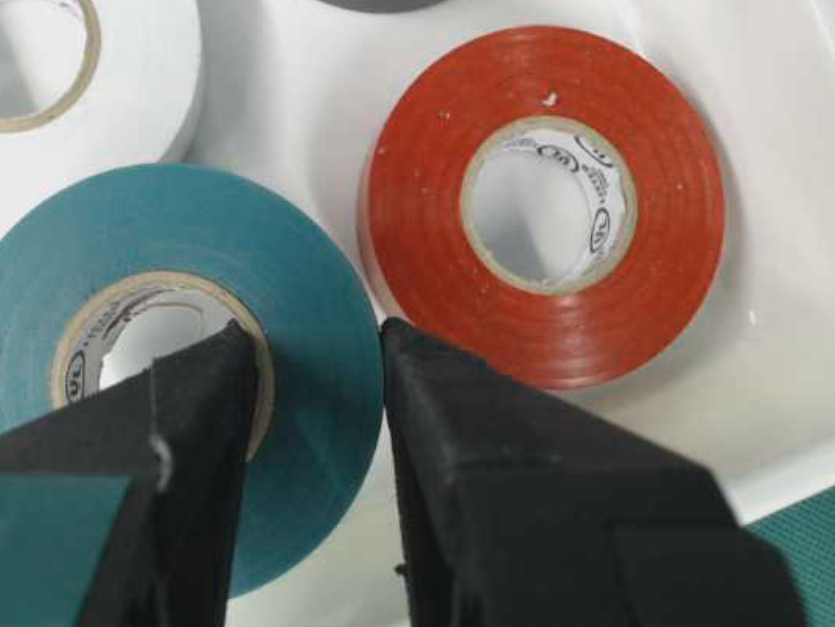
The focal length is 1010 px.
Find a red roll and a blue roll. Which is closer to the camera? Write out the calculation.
Red roll: at (521, 89), depth ≈ 20.7 cm
Blue roll: at (125, 223), depth ≈ 15.9 cm
Comparison: 15.9 < 20.7
Closer: blue roll
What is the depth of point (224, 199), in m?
0.154
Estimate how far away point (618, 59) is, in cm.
20.9
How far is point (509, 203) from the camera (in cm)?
22.4
